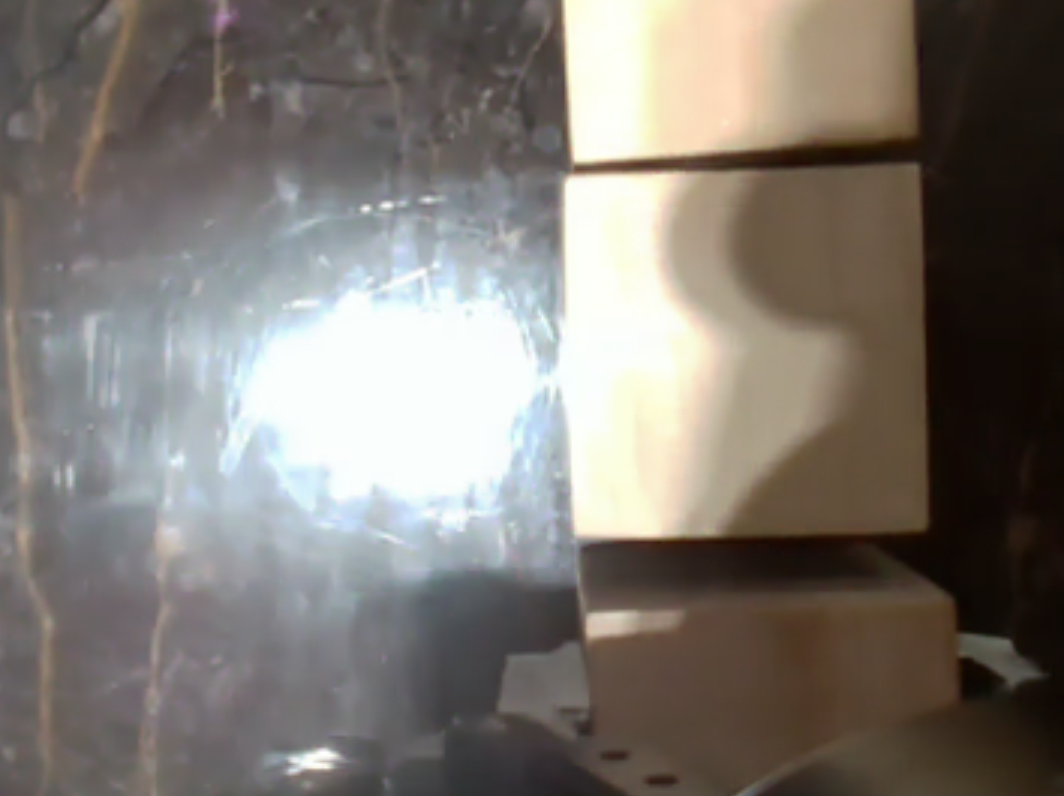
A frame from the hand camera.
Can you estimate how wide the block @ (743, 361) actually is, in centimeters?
~4.9 cm.
